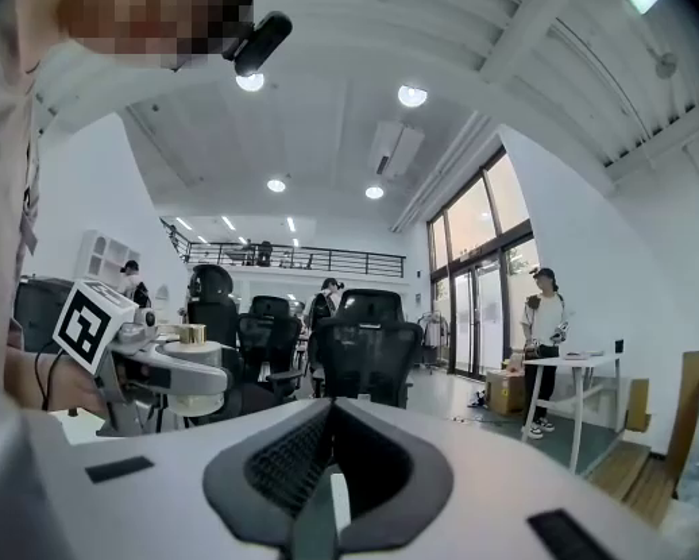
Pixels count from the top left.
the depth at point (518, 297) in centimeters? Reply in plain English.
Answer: Its depth is about 302 centimeters.
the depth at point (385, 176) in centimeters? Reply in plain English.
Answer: Its depth is about 546 centimeters.
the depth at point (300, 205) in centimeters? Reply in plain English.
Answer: Its depth is about 659 centimeters.
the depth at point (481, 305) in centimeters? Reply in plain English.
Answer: Its depth is about 394 centimeters.
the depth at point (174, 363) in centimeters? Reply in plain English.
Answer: Its depth is about 13 centimeters.
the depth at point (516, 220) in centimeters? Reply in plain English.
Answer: Its depth is about 312 centimeters.
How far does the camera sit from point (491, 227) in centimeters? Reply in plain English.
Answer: Approximately 375 centimeters.
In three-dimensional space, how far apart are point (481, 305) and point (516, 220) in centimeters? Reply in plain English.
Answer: approx 181 centimeters
